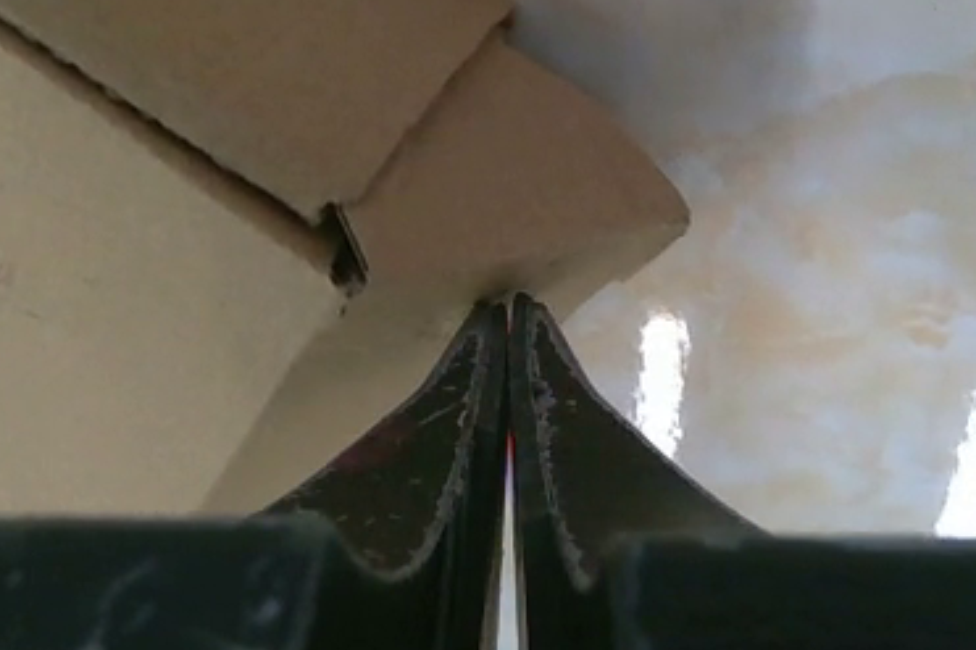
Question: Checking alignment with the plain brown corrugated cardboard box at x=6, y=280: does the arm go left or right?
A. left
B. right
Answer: A. left

